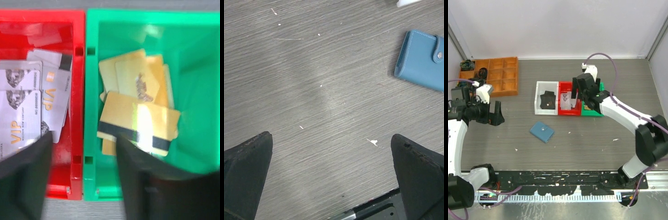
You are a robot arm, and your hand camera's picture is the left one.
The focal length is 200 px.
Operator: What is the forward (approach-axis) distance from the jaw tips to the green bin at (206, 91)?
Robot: About 1.9 inches
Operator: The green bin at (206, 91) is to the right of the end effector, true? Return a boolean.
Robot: True
